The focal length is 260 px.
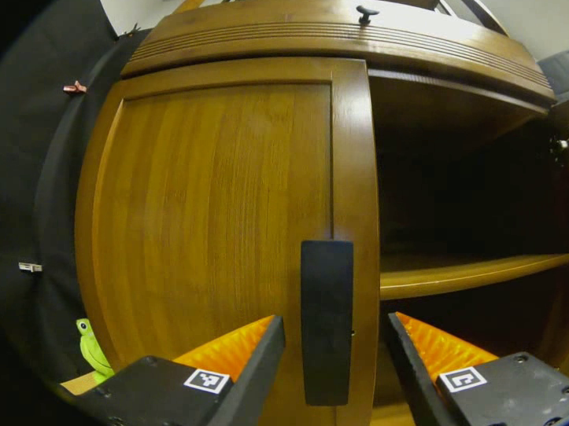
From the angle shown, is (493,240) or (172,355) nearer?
(172,355)

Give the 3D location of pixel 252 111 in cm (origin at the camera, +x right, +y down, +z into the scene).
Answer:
(-2.9, -9.2, 18.7)

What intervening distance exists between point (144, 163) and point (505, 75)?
39.7 cm

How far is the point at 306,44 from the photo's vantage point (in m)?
0.187

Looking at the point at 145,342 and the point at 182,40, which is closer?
the point at 145,342

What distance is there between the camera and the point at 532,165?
0.221 m

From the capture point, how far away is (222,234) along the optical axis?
18.2 centimetres

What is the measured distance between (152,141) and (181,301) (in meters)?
0.154

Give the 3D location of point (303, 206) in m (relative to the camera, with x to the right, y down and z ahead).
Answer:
(0.013, -0.005, 0.176)

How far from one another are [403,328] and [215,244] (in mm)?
141

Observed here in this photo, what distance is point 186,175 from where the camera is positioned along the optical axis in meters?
0.189

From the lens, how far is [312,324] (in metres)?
0.136

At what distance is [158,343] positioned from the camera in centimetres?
18.0

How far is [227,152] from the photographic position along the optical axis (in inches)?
7.35

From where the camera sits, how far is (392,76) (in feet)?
0.622

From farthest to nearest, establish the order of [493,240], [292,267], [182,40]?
[493,240]
[182,40]
[292,267]

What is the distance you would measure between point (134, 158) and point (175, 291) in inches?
5.24

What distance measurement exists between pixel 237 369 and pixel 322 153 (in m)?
0.163

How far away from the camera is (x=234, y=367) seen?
0.302 ft

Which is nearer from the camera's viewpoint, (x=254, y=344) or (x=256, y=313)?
(x=254, y=344)

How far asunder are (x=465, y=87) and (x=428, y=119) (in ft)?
0.301

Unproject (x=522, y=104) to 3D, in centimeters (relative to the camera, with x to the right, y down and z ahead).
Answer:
(27.4, -14.7, 16.9)

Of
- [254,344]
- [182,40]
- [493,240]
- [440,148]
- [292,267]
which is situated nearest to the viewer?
[254,344]
